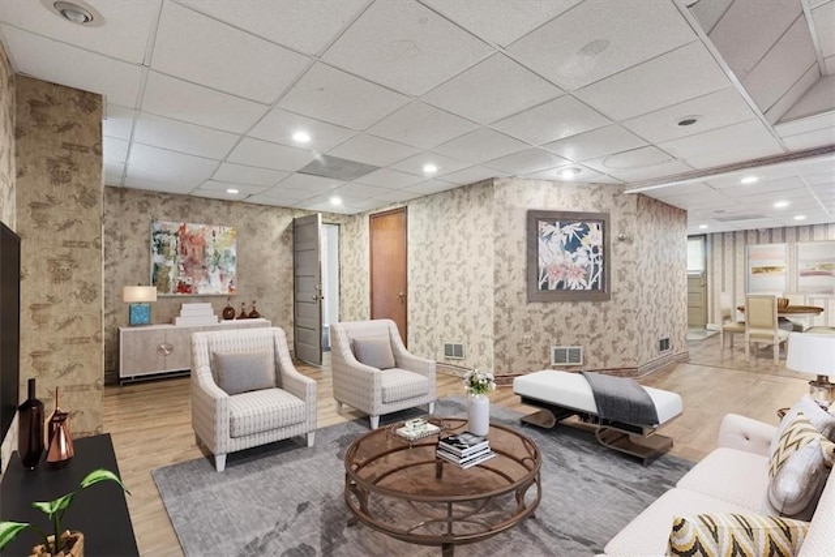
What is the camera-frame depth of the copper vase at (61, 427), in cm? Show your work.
Opposite edges: (57, 386), (54, 468)
Real span across the line of sight ≈ 35.4 cm
Span in pixels = √((57 - 54)² + (468 - 386)²) = 82 px
Focal length ≈ 410 px
Distance from the camera = focal length × real span / span in pixels = 410 × 35.4 / 82 = 177.0 cm
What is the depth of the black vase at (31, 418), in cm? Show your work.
Opposite edges: (31, 378), (31, 469)
Real span across the line of sight ≈ 38.9 cm
Span in pixels = 469 - 378 = 91 px
Distance from the camera = focal length × real span / span in pixels = 410 × 38.9 / 91 = 175.3 cm
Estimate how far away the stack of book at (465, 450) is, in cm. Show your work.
Opposite edges: (437, 457), (489, 442)
Real span across the line of sight ≈ 31.1 cm
Span in pixels = √((489 - 437)² + (457 - 442)²) = 54 px
Distance from the camera = focal length × real span / span in pixels = 410 × 31.1 / 54 = 236.1 cm
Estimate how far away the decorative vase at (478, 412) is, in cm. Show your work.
Opposite edges: (478, 394), (478, 436)
Real span across the line of sight ≈ 26.8 cm
Span in pixels = 436 - 394 = 42 px
Distance from the camera = focal length × real span / span in pixels = 410 × 26.8 / 42 = 261.6 cm
